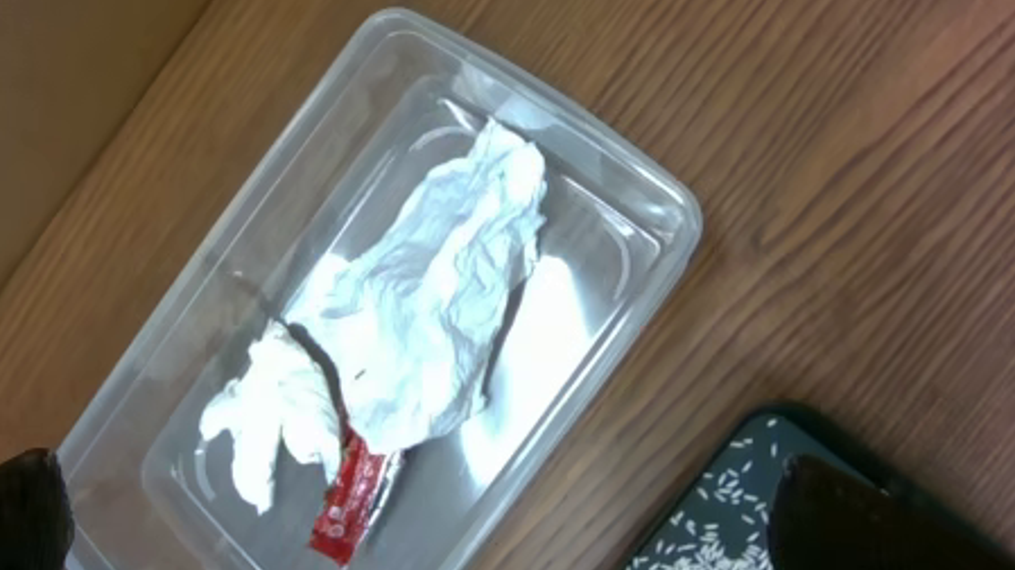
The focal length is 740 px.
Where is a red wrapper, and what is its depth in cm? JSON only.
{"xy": [356, 498], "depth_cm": 38.7}
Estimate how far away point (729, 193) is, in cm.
38.9
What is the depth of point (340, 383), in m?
0.418
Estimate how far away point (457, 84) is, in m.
0.411
